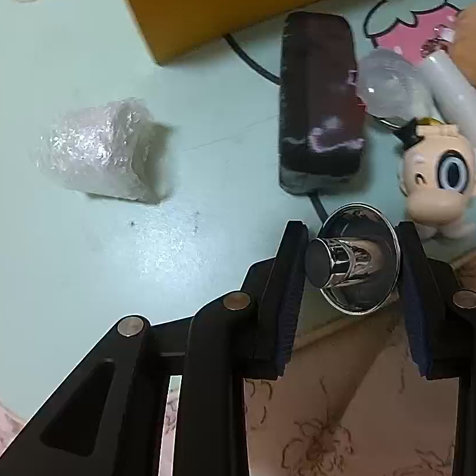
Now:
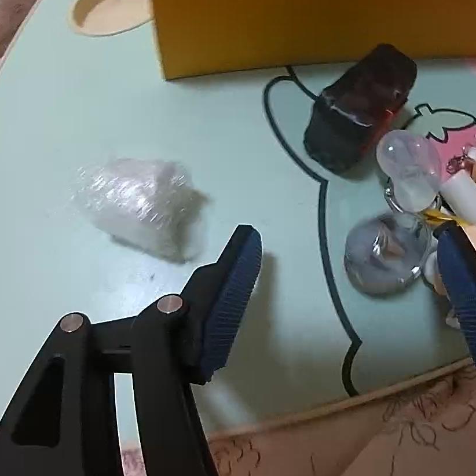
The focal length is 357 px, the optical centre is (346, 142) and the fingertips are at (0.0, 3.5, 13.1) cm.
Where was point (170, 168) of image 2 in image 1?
[125, 107]
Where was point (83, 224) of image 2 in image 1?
[59, 191]
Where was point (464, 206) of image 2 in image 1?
[442, 91]
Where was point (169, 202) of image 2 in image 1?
[128, 142]
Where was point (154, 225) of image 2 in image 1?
[118, 169]
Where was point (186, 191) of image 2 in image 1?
[145, 126]
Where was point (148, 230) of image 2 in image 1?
[115, 177]
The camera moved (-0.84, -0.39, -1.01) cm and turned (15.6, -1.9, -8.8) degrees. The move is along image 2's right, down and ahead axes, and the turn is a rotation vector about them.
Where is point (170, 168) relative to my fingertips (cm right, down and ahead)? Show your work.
In image 1: (125, 107)
Lens distortion: too large to triangulate
Estimated depth ≈ 12.2 cm
Right of the camera ≈ -6.6 cm
Down from the camera ≈ 1.0 cm
From the fingertips = (right, down, depth) − fingertips = (-6.6, 1.0, 12.2) − (0.0, 3.5, 13.1) = (-6.6, -2.5, -0.9) cm
If I closed now, would that point be between the fingertips? no
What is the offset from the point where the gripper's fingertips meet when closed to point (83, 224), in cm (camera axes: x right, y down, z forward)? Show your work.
In image 1: (59, 191)
Lens distortion: too large to triangulate
Estimated depth ≈ 12.3 cm
Right of the camera ≈ -11.6 cm
Down from the camera ≈ 3.6 cm
From the fingertips = (right, down, depth) − fingertips = (-11.6, 3.6, 12.3) − (0.0, 3.5, 13.1) = (-11.6, 0.1, -0.8) cm
If I closed now, would that point be between the fingertips? no
